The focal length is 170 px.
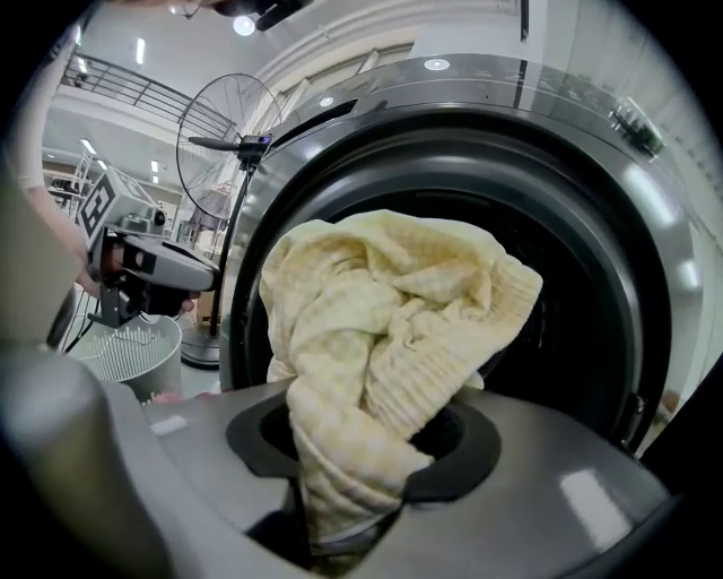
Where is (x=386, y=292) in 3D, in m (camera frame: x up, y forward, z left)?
(-0.001, 0.089, -0.015)

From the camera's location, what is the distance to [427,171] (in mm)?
99

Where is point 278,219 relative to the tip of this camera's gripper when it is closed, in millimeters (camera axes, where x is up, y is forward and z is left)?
(132, 67, 81)

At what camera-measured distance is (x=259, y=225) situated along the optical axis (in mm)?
181

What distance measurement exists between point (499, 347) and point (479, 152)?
121 millimetres

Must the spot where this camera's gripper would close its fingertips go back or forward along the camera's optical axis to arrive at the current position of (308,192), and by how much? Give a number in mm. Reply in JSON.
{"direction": "forward", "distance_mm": 48}

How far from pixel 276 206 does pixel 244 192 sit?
773 mm

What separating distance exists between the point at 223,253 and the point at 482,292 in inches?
37.45

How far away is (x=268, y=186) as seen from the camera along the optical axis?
178mm

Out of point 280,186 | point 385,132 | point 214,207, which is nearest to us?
point 385,132

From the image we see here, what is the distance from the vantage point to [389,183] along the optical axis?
0.12m

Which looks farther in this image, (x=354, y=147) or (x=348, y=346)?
(x=354, y=147)

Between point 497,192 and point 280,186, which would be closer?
point 497,192

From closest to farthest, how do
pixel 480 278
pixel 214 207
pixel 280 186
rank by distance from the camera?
pixel 480 278
pixel 280 186
pixel 214 207

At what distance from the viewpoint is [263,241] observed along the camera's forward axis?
0.18 metres

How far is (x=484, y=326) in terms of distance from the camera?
2.84 inches

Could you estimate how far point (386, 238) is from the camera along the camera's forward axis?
0.311ft

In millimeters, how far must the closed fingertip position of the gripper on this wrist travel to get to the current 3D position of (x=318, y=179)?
168

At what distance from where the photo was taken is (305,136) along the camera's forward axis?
0.14 meters

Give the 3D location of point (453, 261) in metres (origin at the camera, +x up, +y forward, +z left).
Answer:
(0.015, 0.084, -0.051)

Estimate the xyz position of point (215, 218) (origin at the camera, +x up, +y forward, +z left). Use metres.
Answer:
(1.197, 2.257, 2.364)

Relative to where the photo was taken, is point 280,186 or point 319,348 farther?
point 280,186

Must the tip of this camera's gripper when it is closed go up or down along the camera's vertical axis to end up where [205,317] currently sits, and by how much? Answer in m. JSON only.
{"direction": "down", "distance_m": 0.109}

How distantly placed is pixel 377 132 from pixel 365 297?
0.415 ft

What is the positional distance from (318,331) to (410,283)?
0.177 feet

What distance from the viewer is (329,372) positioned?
7.5 cm
